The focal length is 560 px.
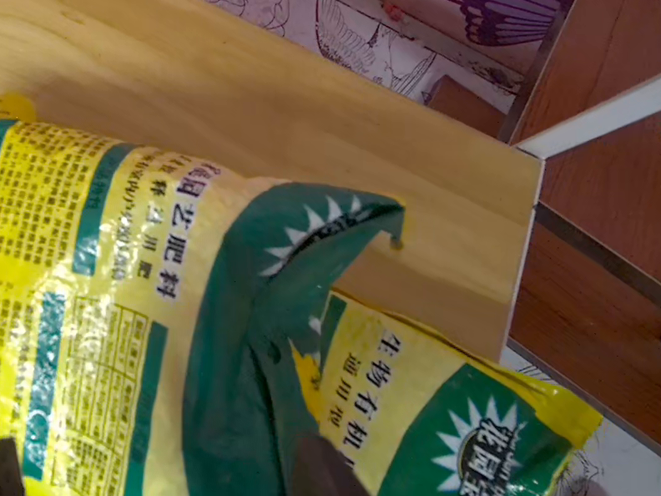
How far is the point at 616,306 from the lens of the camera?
0.51 metres

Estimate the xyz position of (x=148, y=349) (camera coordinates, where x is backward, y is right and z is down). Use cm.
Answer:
(-13.6, -4.4, 2.3)

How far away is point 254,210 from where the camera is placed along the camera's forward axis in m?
0.14

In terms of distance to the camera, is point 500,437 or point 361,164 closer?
point 500,437

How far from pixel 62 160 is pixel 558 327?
1.369 feet

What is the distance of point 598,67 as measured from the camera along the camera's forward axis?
341 millimetres

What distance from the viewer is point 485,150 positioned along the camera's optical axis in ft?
0.82

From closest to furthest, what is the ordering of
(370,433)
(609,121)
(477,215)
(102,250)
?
(102,250) → (370,433) → (609,121) → (477,215)

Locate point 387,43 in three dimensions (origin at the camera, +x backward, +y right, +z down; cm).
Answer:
(-49.6, 4.6, -16.4)

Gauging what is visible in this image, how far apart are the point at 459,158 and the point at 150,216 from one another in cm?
14.6

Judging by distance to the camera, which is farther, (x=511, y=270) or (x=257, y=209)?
(x=511, y=270)

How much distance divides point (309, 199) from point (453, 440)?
9.6cm

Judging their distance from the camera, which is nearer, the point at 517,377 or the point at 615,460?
the point at 517,377

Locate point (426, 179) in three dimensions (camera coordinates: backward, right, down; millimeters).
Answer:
(-240, 35, -27)

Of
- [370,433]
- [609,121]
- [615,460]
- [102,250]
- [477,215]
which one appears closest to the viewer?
[102,250]

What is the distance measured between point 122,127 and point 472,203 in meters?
0.14

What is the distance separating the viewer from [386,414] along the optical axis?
19.6 centimetres

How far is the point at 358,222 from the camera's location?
0.15 metres

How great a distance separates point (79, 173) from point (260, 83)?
0.329 feet

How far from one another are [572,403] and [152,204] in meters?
0.15

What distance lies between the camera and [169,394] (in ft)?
0.45

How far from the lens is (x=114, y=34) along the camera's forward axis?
20.3 cm

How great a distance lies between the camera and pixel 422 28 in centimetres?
52.6
